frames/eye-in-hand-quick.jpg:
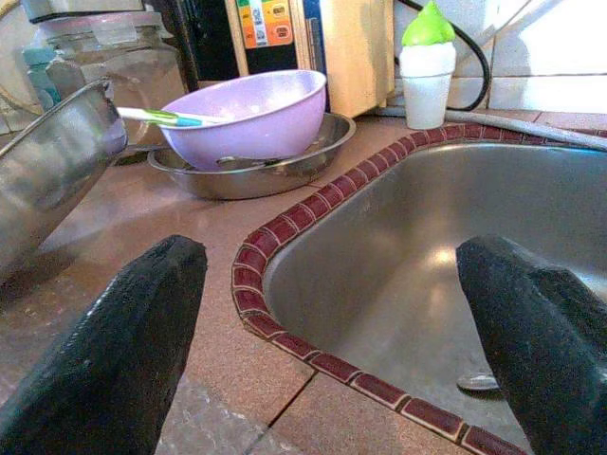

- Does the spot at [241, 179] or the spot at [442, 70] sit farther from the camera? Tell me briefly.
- The spot at [442, 70] is the farther one.
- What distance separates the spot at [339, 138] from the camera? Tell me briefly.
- I'd say 13.3 in.
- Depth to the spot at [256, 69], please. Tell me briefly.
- It's 16.4 in away.
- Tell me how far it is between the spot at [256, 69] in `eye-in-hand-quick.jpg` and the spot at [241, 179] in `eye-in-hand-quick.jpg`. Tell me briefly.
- About 7.7 in apart.
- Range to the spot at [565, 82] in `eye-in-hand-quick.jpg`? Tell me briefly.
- Roughly 15.4 in from the viewpoint.
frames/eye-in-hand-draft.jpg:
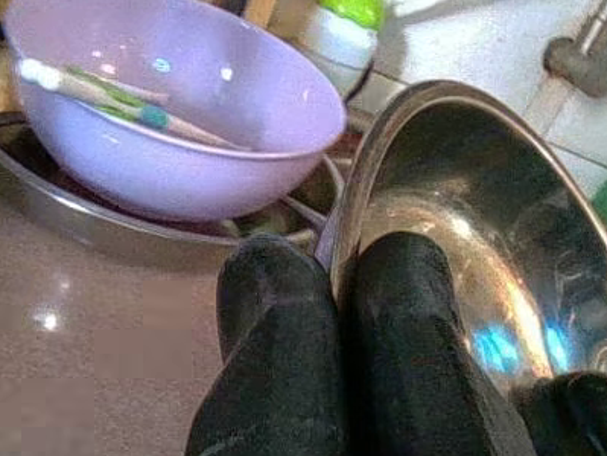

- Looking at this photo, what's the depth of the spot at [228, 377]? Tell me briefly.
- Depth: 2.6 in.
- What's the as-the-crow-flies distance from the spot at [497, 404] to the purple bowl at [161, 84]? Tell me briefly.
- Around 10.6 in, point to point.
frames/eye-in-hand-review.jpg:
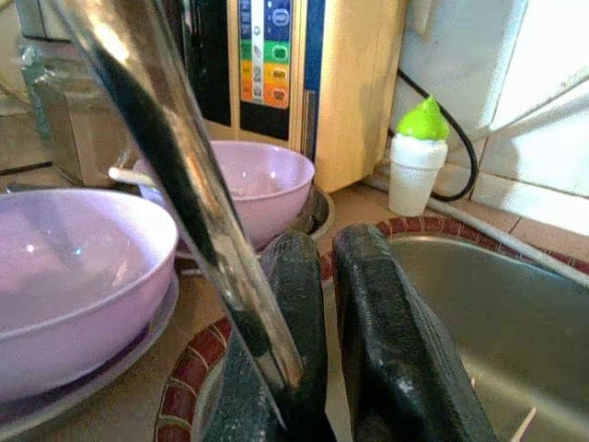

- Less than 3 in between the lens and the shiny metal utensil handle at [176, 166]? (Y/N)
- Y
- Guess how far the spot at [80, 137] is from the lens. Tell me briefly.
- Somewhere near 14.3 in.
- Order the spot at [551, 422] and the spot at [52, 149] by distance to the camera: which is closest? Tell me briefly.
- The spot at [551, 422].
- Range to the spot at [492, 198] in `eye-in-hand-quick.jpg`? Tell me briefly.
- Its depth is about 15.3 in.
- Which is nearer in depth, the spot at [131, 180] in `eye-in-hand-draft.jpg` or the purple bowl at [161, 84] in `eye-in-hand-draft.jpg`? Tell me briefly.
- That's the spot at [131, 180] in `eye-in-hand-draft.jpg`.
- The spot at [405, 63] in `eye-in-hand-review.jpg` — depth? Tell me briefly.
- 17.0 in or so.
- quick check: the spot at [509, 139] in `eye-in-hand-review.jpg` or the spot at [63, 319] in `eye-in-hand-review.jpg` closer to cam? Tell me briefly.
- Looks like the spot at [63, 319] in `eye-in-hand-review.jpg`.
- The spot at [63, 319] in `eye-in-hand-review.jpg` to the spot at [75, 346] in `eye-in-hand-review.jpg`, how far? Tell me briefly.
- The distance is about 0.8 in.
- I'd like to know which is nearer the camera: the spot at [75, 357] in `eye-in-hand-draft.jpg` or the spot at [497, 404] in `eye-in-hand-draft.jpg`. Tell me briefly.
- The spot at [497, 404] in `eye-in-hand-draft.jpg` is closest.
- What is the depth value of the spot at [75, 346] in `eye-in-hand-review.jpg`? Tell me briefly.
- Depth: 5.7 in.
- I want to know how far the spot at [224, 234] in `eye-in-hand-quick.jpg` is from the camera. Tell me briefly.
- Estimated at 9.8 in.
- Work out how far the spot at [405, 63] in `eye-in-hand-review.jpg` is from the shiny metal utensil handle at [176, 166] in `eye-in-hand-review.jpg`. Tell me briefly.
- It's about 17.6 in.
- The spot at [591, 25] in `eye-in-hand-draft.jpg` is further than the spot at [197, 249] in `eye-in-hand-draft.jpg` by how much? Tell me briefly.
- About 10.3 in further away.
